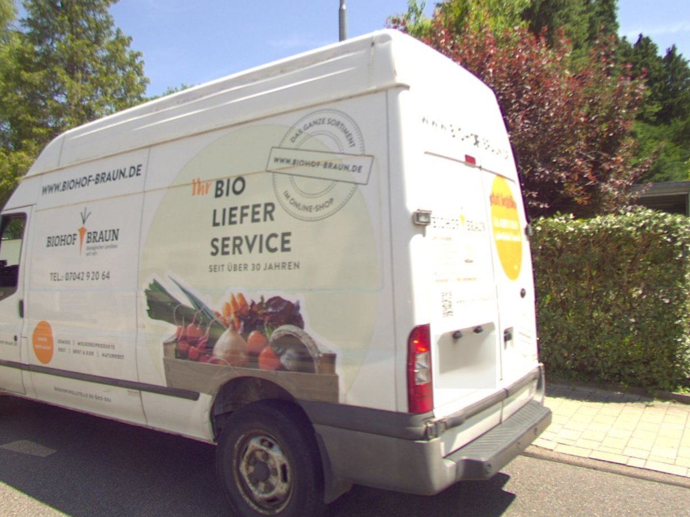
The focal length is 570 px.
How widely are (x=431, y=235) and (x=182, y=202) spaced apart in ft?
5.31

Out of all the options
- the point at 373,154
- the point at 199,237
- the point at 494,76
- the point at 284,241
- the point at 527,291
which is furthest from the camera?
the point at 199,237

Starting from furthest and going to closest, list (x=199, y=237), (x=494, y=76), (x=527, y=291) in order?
(x=199, y=237), (x=494, y=76), (x=527, y=291)

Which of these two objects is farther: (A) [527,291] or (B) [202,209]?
(B) [202,209]

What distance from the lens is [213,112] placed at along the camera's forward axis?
130 inches

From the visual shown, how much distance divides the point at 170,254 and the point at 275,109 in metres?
1.07

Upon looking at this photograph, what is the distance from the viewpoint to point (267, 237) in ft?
9.65

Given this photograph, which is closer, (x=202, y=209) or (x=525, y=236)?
(x=525, y=236)

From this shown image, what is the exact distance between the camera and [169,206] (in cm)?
343

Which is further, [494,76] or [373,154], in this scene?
[373,154]

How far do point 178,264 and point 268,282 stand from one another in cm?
72

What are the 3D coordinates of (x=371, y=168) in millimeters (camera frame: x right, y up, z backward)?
(120, 414, -2701)

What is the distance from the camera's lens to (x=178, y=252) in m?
3.33

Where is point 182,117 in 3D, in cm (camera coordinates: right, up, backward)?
(-102, 86, -346)

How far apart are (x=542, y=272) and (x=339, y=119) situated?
118 centimetres

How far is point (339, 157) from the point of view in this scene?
9.16 ft

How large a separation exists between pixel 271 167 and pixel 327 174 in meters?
0.35

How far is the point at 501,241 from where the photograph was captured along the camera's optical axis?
2347 mm

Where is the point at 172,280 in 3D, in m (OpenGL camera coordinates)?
(-1.04, -0.13, -3.32)

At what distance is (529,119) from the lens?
230cm

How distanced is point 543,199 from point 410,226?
0.56m

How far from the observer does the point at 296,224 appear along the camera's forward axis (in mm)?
2867

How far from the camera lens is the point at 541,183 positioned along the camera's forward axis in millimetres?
2265
